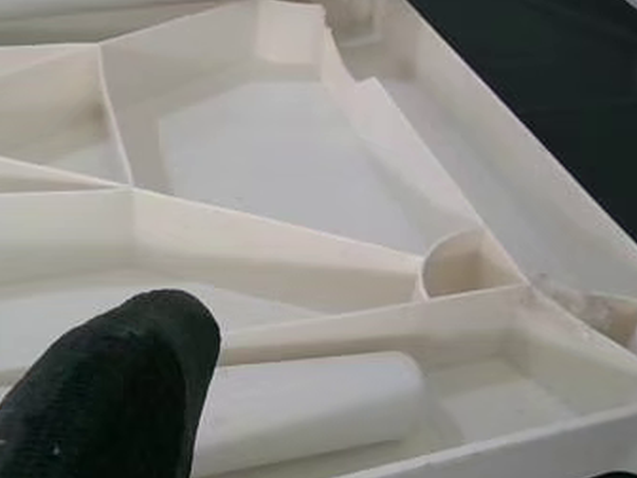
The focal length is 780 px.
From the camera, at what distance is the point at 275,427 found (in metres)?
0.203

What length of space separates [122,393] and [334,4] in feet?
1.152

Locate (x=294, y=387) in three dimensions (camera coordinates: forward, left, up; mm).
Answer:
(212, 6, -41)

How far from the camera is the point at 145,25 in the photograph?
1.220 ft

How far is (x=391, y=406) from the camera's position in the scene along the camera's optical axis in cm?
21.4

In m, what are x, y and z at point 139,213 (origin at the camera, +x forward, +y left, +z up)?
(0.263, 0.059, 0.009)

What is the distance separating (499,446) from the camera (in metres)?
0.196

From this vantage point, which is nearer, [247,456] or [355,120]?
[247,456]

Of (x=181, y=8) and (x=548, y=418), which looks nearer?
(x=548, y=418)

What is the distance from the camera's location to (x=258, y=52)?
0.390m

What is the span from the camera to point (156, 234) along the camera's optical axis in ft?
0.859

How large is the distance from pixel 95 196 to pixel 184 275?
0.129 feet

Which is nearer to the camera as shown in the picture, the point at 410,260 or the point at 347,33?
the point at 410,260

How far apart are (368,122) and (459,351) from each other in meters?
0.137

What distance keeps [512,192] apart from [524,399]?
10.0 cm

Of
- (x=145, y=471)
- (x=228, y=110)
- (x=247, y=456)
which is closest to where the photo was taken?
(x=145, y=471)

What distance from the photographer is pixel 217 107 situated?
0.355 meters

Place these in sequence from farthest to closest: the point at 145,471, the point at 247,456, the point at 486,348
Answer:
the point at 486,348
the point at 247,456
the point at 145,471

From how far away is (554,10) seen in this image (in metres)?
0.539

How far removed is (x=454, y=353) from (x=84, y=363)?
17.9 cm

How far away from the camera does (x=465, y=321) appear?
0.242m

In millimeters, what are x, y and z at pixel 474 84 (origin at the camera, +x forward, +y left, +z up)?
(336, -69, 69)

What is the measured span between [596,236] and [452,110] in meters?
0.111
